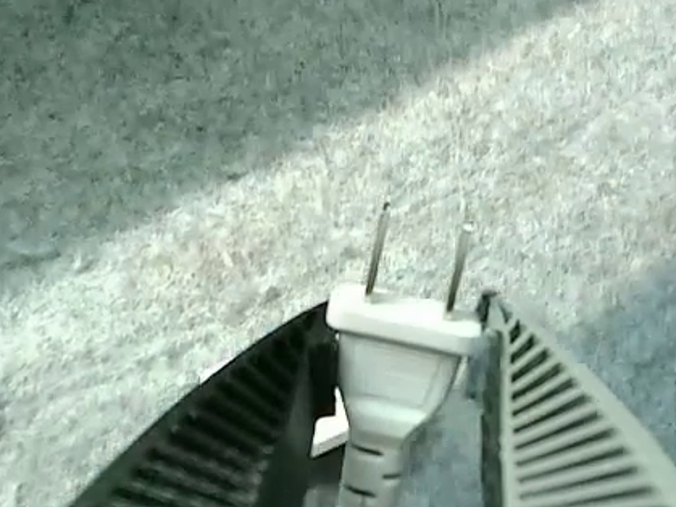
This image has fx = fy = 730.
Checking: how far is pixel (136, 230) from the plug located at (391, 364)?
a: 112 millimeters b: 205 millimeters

a

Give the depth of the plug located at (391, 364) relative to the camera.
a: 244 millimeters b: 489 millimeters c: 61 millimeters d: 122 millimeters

d

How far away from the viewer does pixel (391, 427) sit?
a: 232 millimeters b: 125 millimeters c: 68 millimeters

b

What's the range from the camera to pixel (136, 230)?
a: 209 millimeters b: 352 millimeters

a

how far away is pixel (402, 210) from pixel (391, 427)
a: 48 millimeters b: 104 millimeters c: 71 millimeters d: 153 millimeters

b

